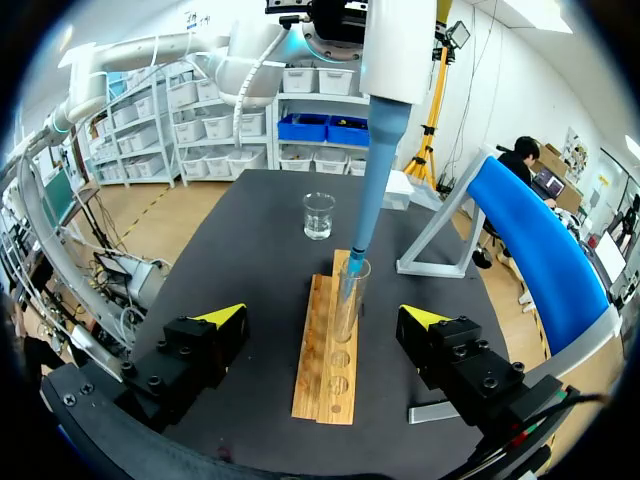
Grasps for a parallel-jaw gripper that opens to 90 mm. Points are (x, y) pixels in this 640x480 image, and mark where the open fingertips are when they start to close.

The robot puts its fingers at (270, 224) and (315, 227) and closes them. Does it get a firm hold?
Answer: No

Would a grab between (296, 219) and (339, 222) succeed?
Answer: Yes

